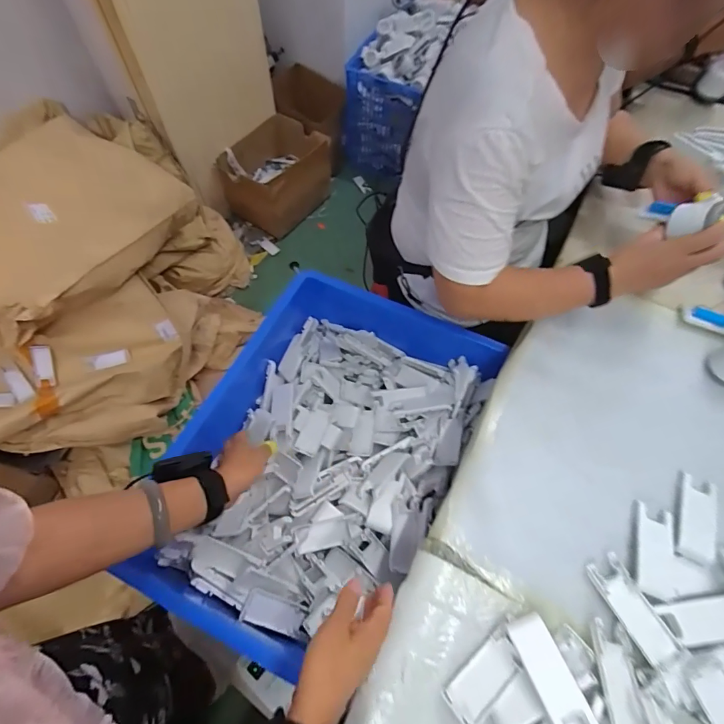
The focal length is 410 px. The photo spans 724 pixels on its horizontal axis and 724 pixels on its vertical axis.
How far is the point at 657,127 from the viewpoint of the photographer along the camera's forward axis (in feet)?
2.887

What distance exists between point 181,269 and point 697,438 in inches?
54.57

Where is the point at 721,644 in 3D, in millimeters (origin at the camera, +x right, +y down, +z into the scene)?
(369, 290, 422)

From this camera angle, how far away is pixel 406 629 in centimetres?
44.5

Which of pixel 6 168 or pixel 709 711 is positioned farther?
pixel 6 168

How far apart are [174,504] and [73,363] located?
31.70 inches

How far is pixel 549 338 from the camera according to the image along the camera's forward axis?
590mm

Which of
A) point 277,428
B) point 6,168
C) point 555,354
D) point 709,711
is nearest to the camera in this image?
point 709,711

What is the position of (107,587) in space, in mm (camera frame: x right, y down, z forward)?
(-593, 525, 958)

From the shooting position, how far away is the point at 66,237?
4.211 feet

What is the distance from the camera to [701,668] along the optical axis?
1.293 ft

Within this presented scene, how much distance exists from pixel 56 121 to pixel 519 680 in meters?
1.580

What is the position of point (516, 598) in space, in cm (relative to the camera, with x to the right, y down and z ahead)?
(16.9, 25.9, 45.0)

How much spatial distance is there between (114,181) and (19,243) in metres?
0.367

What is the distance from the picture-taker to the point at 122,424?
1092 mm

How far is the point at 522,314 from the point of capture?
57.2 cm

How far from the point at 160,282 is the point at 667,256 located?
50.56 inches

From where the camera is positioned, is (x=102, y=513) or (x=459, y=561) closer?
(x=102, y=513)

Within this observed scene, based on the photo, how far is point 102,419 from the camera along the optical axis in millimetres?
1082

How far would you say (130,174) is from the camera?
120.5cm

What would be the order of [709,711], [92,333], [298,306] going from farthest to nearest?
[92,333]
[298,306]
[709,711]

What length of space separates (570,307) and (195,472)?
0.538 meters

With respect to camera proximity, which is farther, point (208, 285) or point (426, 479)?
point (208, 285)
